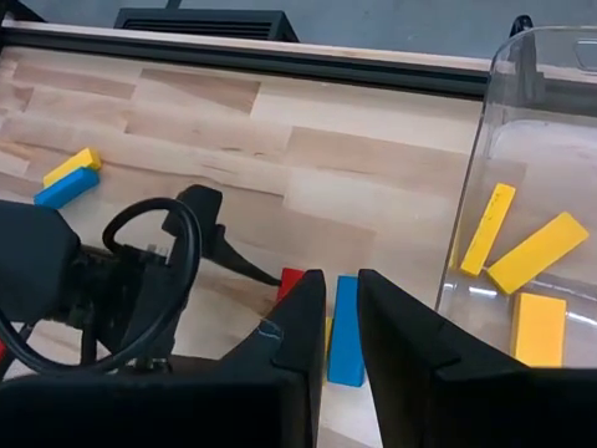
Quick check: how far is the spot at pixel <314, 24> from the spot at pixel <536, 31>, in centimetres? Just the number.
136

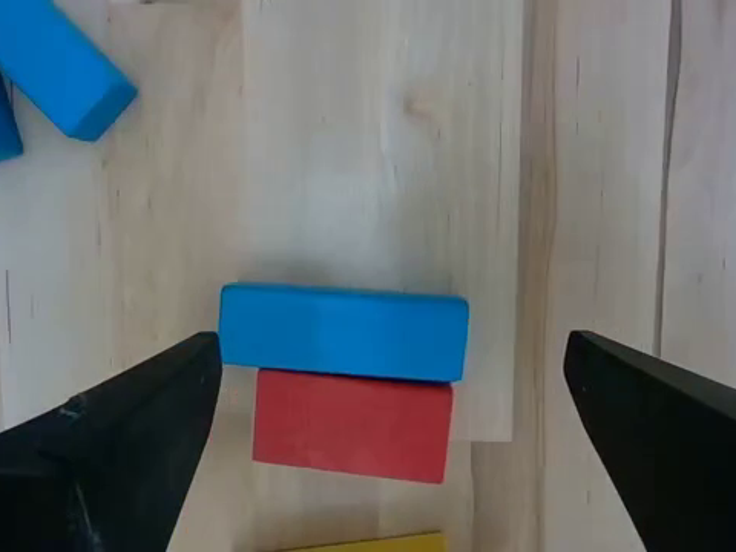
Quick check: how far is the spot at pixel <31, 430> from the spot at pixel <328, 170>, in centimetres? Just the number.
12

